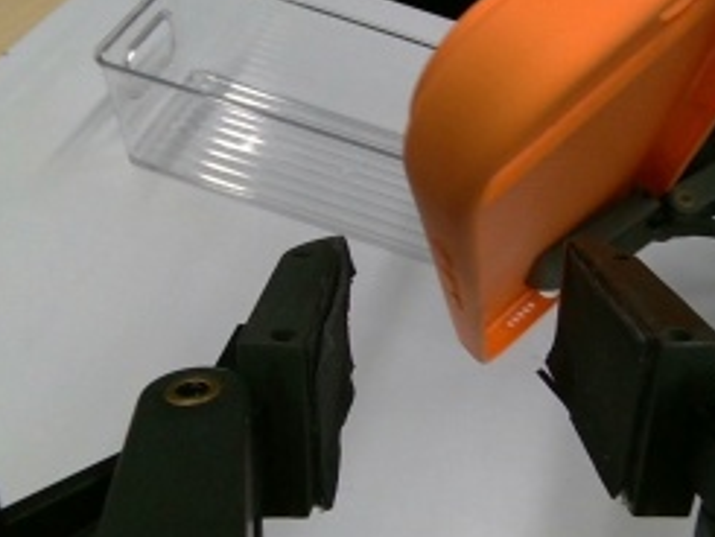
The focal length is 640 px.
Give me the direct distance from pixel (360, 255) to pixel (10, 456). Give it in cm. Round it. Tell me briefly.
20 centimetres
whats closer to the camera pixel (710, 109) or pixel (249, 252)
Tell me briefly.
It looks like pixel (710, 109) is nearer.
Find the distance between pixel (395, 144) and the camera. Give it in cm. Round it. Tell me briefly.
About 42 centimetres from the camera.
From the camera, how far is pixel (10, 456) (cm)? Round it. Tell me briefly.
Its depth is about 29 centimetres.
Need the closer of pixel (74, 24) and pixel (360, 255) to the camera. Tell me briefly.
Looks like pixel (360, 255).
